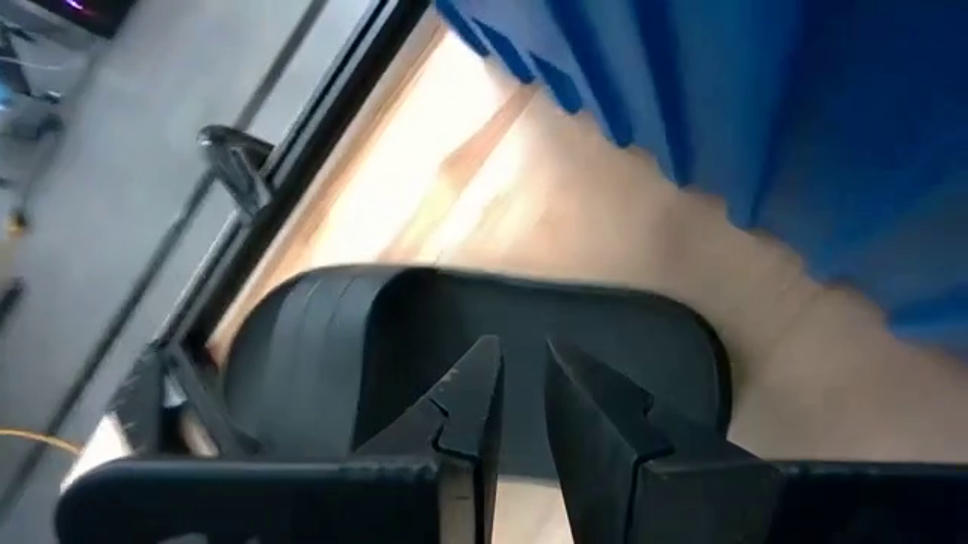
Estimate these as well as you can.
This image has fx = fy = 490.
Input: Pick the black slide seen at column 357, row 333 as your reference: is the blue bin seen at column 791, row 98 to the left or to the right in the frame?
A) left
B) right
Output: B
Input: Image-space vertical direction of the black slide seen at column 357, row 333 relative to the blue bin seen at column 791, row 98: up or down?
A) down
B) up
Output: A
Input: Taking the blue bin seen at column 791, row 98 as the reference, is the black slide seen at column 357, row 333 farther or closer from the camera's point of view?
A) closer
B) farther
Output: B
